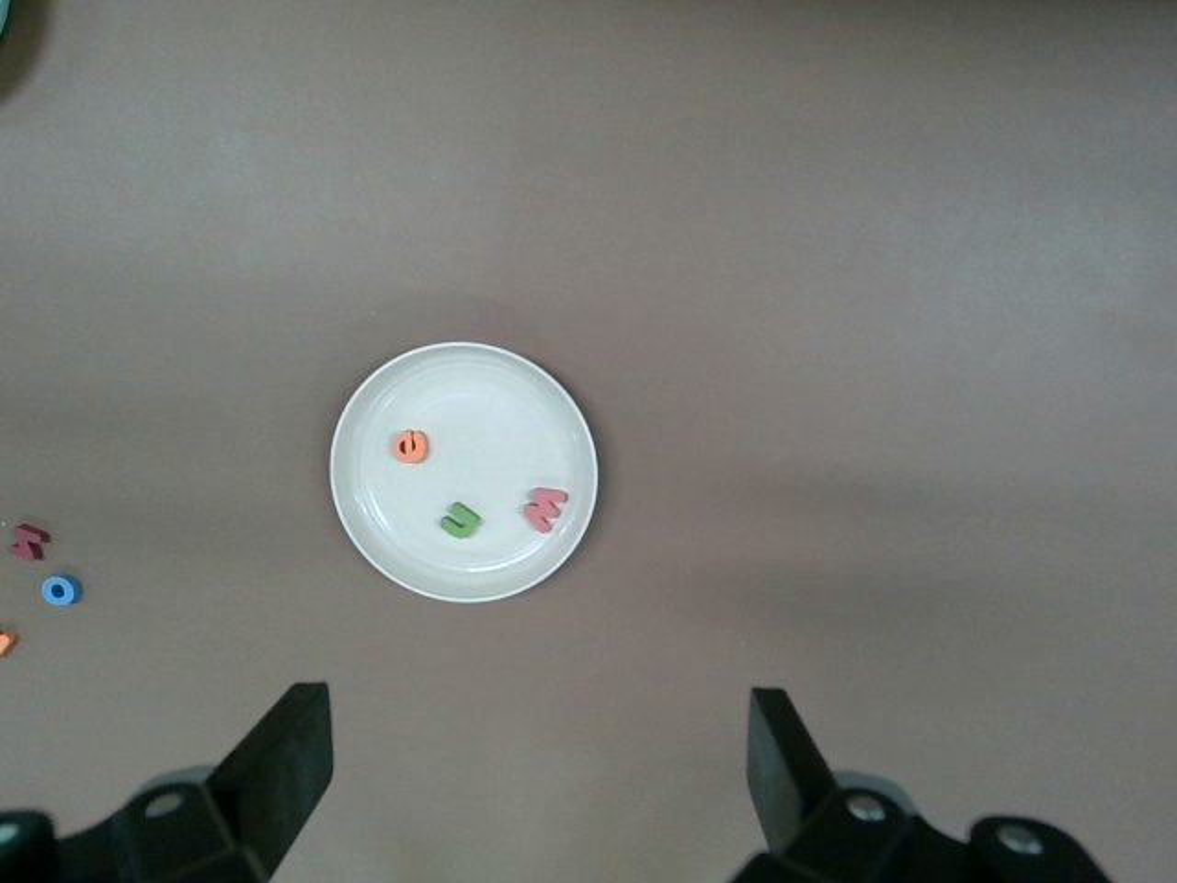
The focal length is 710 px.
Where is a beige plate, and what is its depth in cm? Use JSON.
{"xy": [379, 525], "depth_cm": 55.3}
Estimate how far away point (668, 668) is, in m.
0.583
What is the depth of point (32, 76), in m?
0.501
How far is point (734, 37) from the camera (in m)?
0.497
